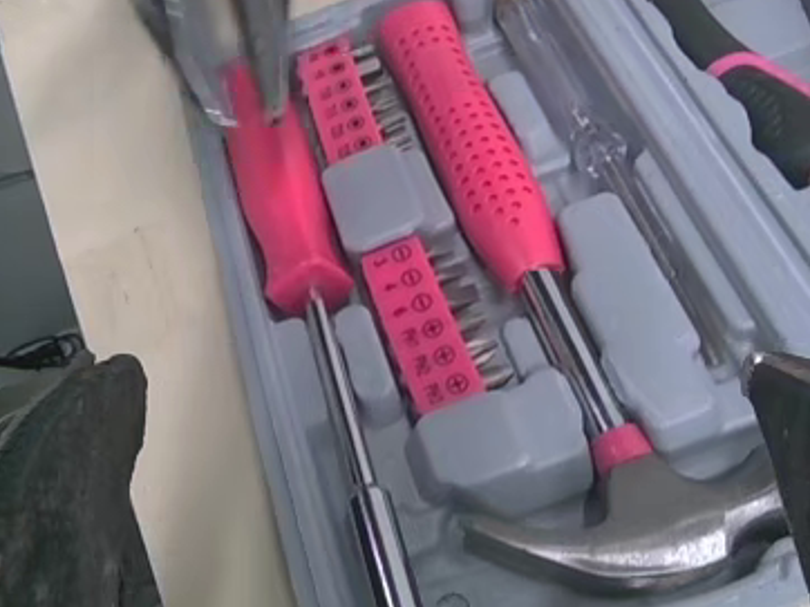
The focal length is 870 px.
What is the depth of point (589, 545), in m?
0.172
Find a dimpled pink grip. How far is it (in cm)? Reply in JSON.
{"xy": [493, 189], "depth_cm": 21.6}
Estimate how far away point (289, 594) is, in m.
0.207
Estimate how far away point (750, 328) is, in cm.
18.6
